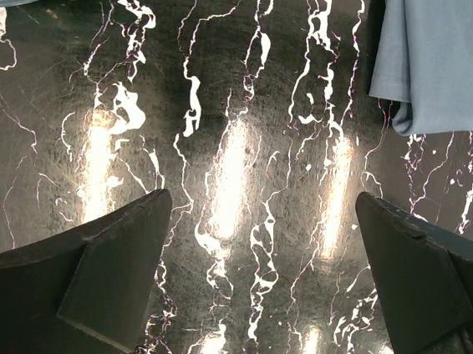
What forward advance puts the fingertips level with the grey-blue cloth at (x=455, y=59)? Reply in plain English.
Approximately 19.3 centimeters.
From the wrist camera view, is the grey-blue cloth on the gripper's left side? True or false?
False.
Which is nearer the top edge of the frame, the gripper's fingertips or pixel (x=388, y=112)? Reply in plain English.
Pixel (x=388, y=112) is nearer the top of the frame than the gripper's fingertips.
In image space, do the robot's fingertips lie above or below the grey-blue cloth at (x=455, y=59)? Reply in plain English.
In the picture, the robot's fingertips are below the grey-blue cloth at (x=455, y=59).
